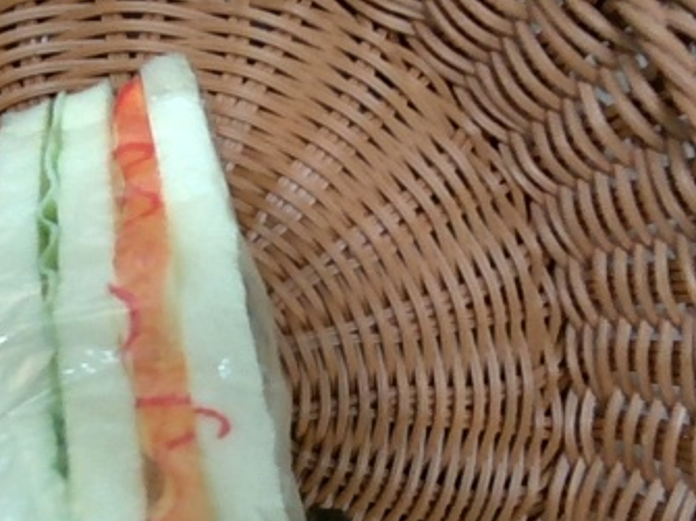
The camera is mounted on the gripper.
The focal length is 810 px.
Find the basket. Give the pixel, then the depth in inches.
(516, 279), 8.4 inches
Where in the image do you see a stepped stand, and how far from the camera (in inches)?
I can't tell, because I don't see any stepped stand.
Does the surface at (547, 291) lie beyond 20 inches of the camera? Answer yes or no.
no
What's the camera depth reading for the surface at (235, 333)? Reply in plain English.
From where the picture was taken, the surface at (235, 333) is about 5.3 inches away.
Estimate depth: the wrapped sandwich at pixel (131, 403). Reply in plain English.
In this image, the depth of the wrapped sandwich at pixel (131, 403) is roughly 5.0 inches.
